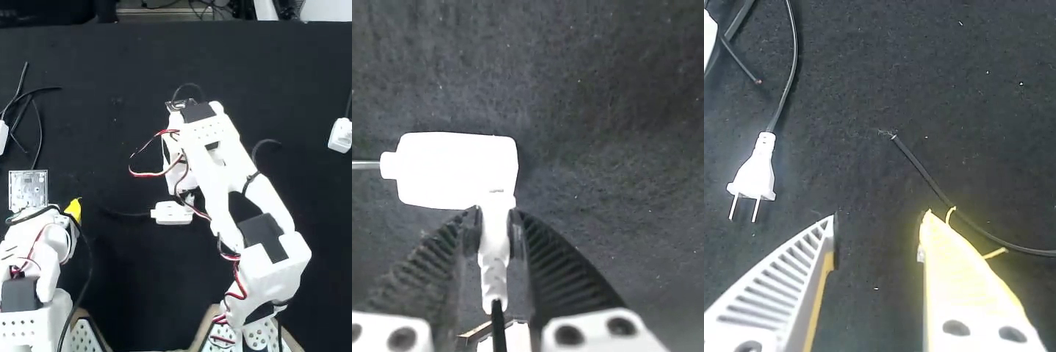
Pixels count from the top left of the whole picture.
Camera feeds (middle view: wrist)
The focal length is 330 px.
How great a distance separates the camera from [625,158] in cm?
14.6

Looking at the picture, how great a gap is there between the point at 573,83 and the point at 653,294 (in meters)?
0.160

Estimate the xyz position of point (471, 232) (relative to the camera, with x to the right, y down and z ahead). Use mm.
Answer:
(-20, 20, 117)

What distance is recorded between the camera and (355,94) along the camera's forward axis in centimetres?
12.5

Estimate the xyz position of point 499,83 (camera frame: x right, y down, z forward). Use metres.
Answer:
(-0.010, -0.034, 0.122)

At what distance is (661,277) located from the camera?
20.6 centimetres

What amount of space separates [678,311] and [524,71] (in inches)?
7.91

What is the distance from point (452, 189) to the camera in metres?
0.140

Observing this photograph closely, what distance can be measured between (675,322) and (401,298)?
222 millimetres

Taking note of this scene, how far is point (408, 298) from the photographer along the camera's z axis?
84mm

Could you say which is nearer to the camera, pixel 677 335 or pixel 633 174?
pixel 633 174

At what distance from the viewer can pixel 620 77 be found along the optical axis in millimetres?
122

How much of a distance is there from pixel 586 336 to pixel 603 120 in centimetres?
8.4

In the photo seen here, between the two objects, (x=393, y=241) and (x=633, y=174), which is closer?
(x=633, y=174)

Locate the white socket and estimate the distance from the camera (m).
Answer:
[456,170], 0.136 m

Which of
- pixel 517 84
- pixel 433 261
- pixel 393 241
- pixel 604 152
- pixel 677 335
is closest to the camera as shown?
pixel 433 261

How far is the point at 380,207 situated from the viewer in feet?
0.545

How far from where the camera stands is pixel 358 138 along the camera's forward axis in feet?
0.453
